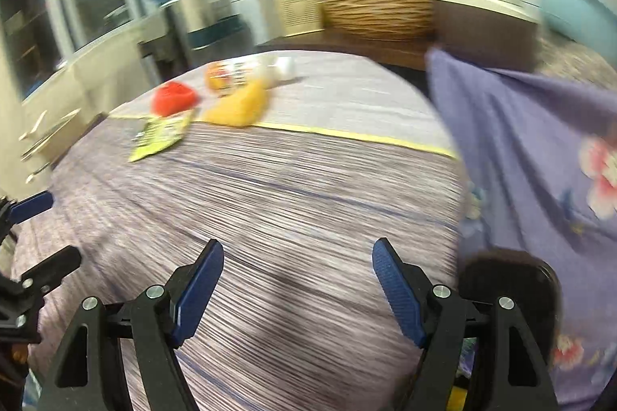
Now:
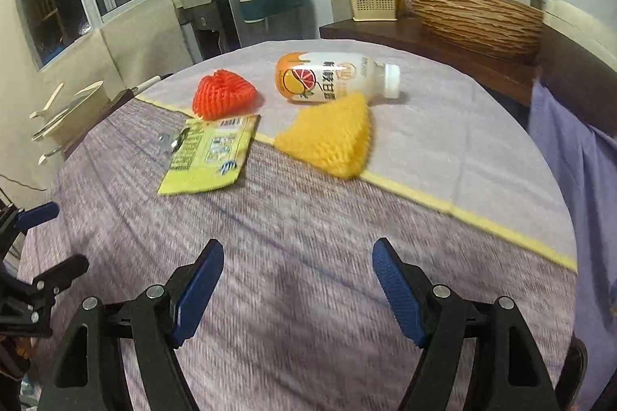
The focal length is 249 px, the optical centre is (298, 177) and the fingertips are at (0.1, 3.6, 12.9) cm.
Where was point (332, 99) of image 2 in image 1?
[242, 87]
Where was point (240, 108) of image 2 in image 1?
[186, 106]
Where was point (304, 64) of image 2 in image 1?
[222, 67]
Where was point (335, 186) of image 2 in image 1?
[237, 132]
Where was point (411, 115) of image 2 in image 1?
[301, 88]
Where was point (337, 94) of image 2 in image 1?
[246, 83]
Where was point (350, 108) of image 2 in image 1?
[250, 88]
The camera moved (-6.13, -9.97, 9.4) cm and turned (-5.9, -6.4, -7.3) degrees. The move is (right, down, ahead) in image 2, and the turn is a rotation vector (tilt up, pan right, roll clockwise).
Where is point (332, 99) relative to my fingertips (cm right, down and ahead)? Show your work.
Same point in image 1: (242, 87)
Lens distortion: too large to triangulate
Estimated depth ≈ 26.8 cm
Right of the camera ≈ 3.8 cm
Down from the camera ≈ -8.8 cm
Offset = (right, down, depth) − fingertips = (3.8, -8.8, 26.8) − (0.1, 3.6, 12.9) = (3.7, -12.4, 13.9) cm
Between the fingers? no
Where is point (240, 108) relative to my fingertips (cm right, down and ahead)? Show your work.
Same point in image 1: (186, 106)
Lens distortion: too large to triangulate
Estimated depth ≈ 30.8 cm
Right of the camera ≈ -7.5 cm
Down from the camera ≈ -8.9 cm
Offset = (right, down, depth) − fingertips = (-7.5, -8.9, 30.8) − (0.1, 3.6, 12.9) = (-7.6, -12.5, 17.9) cm
Between the fingers? no
